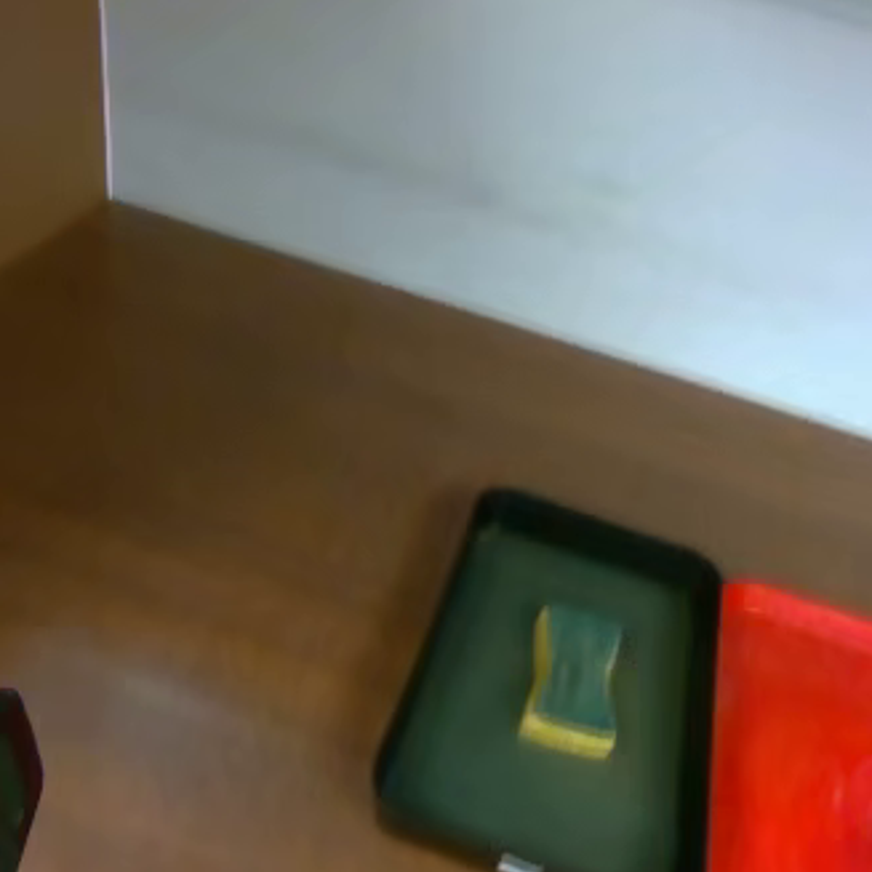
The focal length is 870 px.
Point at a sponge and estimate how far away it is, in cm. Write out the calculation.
Pixel: (577, 638)
Edges: (565, 749), (585, 612)
Apparent size = √((585 - 565)² + (749 - 612)²) = 138 px
Physical size ≈ 9.1 cm
Distance from the camera = focal length × physical size / apparent size = 870 × 9.1 / 138 = 57.4 cm
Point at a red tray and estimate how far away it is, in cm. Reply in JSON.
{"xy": [814, 665], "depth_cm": 63.0}
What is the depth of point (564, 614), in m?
0.582
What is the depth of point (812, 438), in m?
0.855
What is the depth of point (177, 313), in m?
0.804
